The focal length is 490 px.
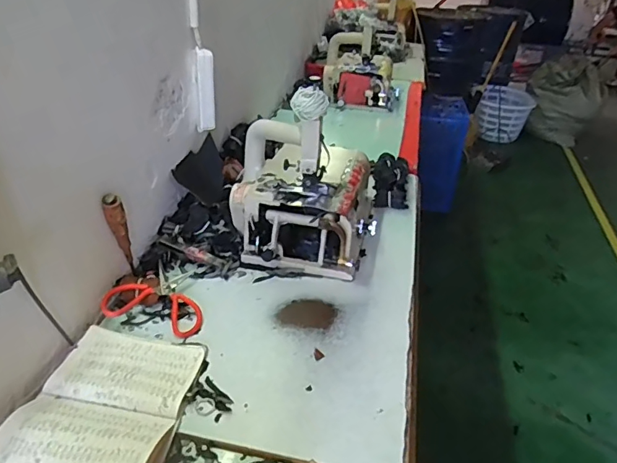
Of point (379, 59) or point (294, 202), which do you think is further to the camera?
point (379, 59)

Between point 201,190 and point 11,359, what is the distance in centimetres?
52.7

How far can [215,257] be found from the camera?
99.8 cm

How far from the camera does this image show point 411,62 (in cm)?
271.0

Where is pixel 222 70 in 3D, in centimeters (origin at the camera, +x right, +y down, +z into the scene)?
(-24.9, -46.5, 141.9)

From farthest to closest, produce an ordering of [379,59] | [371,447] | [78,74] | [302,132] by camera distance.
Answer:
[379,59] → [302,132] → [78,74] → [371,447]

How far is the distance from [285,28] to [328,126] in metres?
0.402

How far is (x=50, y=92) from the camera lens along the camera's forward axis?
2.263 feet

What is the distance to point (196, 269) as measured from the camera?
3.239 feet

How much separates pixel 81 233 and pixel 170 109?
14.06 inches

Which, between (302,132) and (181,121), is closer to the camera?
(302,132)

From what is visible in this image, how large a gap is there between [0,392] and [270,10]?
56.17 inches

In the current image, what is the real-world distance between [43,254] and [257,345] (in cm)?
35.9

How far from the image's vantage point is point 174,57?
0.999 m

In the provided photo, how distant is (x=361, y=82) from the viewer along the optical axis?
1854 millimetres

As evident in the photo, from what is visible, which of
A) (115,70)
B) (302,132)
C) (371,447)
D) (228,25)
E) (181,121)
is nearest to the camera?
(371,447)

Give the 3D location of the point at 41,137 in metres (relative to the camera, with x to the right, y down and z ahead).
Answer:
(-0.370, -0.130, 0.668)

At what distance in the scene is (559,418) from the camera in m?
1.608

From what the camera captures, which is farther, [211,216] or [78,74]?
[211,216]

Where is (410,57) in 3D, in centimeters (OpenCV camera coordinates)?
(55.4, -94.6, 272.0)

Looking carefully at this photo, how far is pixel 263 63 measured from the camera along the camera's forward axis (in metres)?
1.659

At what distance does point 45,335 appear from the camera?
71.9cm

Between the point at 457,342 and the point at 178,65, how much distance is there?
1300mm
